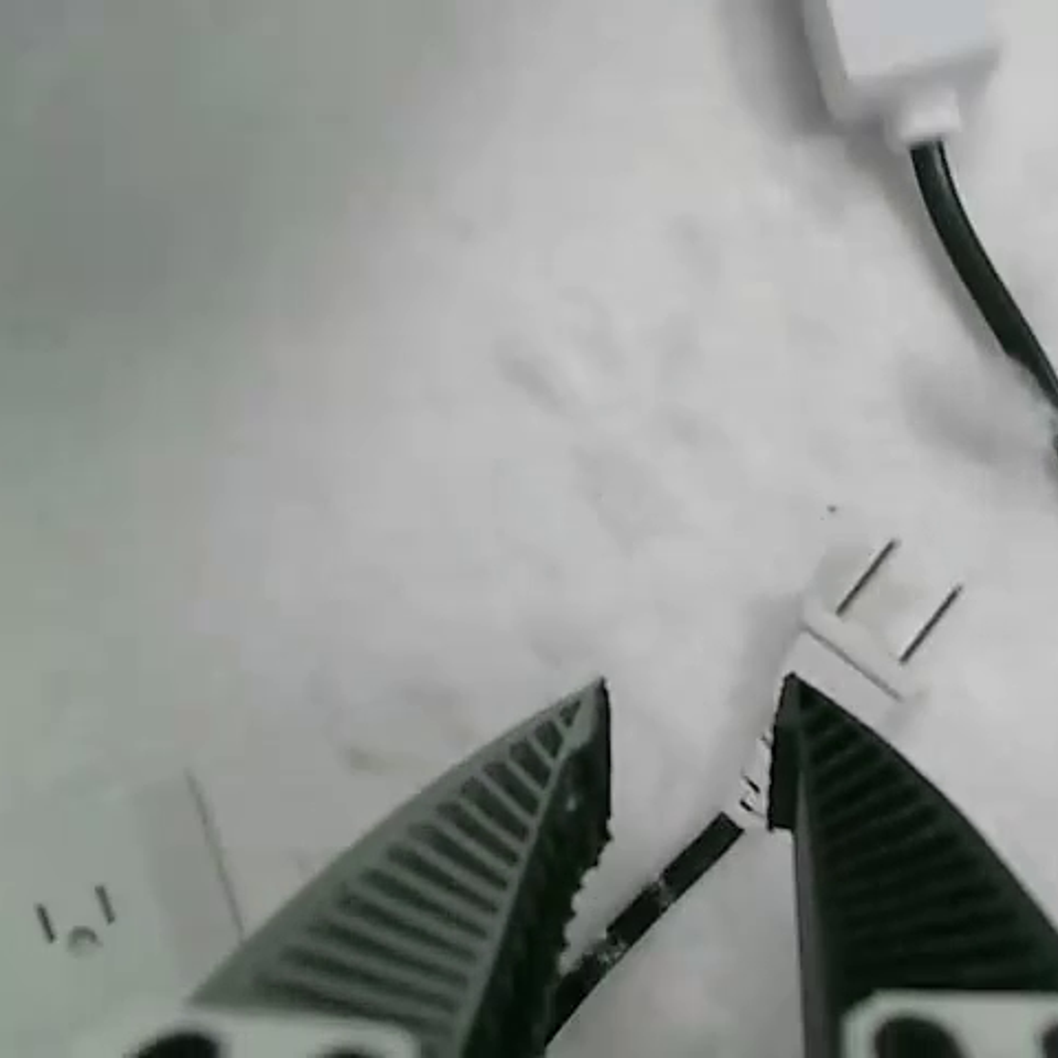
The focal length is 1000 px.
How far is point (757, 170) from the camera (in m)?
0.154
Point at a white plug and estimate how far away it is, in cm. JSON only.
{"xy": [900, 65], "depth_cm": 14.6}
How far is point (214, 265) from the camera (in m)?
0.168
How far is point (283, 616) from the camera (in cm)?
17.3
